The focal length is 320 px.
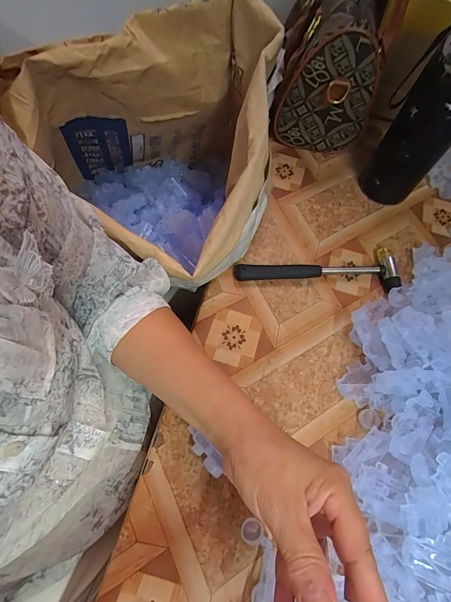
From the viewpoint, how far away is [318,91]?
419 millimetres

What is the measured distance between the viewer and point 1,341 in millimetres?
182

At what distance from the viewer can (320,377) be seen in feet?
1.17

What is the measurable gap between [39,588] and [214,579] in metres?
0.21

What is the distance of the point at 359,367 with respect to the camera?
1.165 feet

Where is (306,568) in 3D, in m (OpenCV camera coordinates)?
(0.044, 0.143, 0.165)

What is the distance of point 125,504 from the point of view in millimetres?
343

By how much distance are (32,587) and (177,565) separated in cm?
18.9

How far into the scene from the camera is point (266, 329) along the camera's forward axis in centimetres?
37.4

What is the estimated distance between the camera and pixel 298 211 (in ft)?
1.48

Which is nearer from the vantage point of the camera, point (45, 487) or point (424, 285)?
point (45, 487)

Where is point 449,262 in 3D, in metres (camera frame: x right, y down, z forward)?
(0.294, -0.049, 0.411)

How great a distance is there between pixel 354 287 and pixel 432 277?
8.9cm

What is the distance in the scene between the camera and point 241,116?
44.0 centimetres

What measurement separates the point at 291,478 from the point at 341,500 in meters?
0.03

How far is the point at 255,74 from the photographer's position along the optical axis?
1.414ft

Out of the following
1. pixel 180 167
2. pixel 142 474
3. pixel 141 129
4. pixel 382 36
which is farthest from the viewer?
pixel 180 167

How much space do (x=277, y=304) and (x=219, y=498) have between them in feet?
0.71

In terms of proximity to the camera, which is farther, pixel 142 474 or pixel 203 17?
pixel 203 17

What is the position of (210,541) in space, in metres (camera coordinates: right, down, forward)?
(-0.013, 0.221, 0.287)

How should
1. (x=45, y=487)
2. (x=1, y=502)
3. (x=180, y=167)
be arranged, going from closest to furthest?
(x=1, y=502)
(x=45, y=487)
(x=180, y=167)

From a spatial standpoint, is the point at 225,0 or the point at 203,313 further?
the point at 225,0
